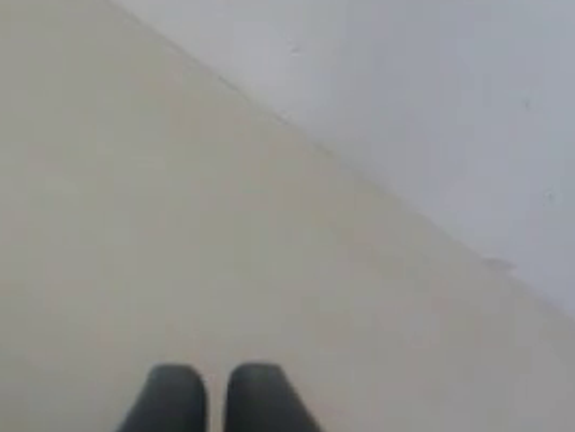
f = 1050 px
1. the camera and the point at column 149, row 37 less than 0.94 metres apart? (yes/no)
Yes
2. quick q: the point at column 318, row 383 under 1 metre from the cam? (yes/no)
Yes
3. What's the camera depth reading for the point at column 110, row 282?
0.456 metres
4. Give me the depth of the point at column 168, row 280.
0.487 metres
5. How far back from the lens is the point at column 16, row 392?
0.372 metres
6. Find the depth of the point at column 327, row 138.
0.721 metres
